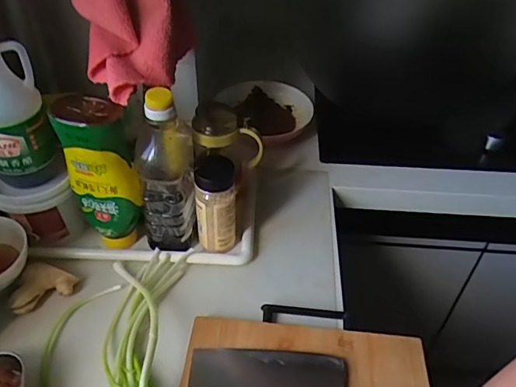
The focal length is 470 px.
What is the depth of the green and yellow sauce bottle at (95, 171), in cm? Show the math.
Edges: (82, 94), (120, 248)
True size ≈ 22.2 cm
Apparent size = sqrt((120 - 82)^2 + (248 - 94)^2) = 159 px
Depth = focal length * true size / apparent size = 470 * 22.2 / 159 = 65.6 cm
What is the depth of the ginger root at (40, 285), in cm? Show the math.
Edges: (11, 308), (79, 279)
True size ≈ 10.3 cm
Apparent size = sqrt((79 - 11)^2 + (308 - 279)^2) = 74 px
Depth = focal length * true size / apparent size = 470 * 10.3 / 74 = 65.4 cm
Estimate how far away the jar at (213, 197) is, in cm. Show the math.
Edges: (214, 153), (218, 253)
True size ≈ 14.6 cm
Apparent size = sqrt((218 - 214)^2 + (253 - 153)^2) = 100 px
Depth = focal length * true size / apparent size = 470 * 14.6 / 100 = 68.6 cm
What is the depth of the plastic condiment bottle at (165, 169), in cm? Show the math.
Edges: (162, 86), (167, 250)
True size ≈ 22.9 cm
Apparent size = sqrt((167 - 162)^2 + (250 - 86)^2) = 164 px
Depth = focal length * true size / apparent size = 470 * 22.9 / 164 = 65.6 cm
